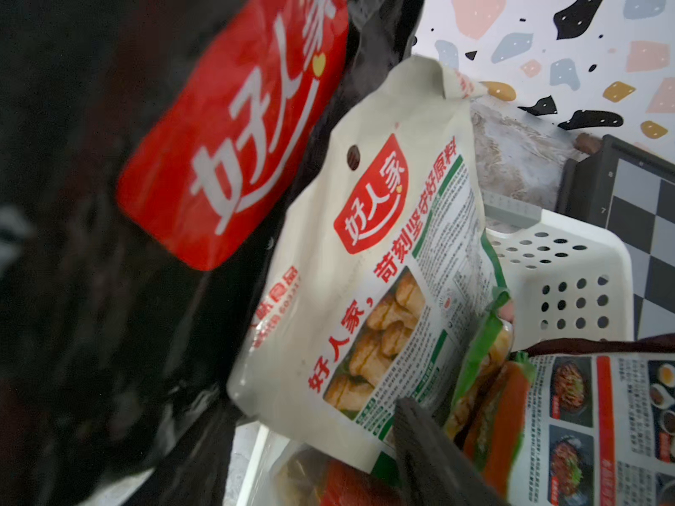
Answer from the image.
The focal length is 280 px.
In the tool frame, the chessboard at pixel (623, 190) is offset from the fingertips by 283 mm right, 18 mm up and 197 mm forward.
The along-axis distance from the fingertips to the white basket at pixel (564, 260) works out to 143 mm.
Measured sideways from the fingers, the position of the white basket at pixel (564, 260) is 202 mm right.
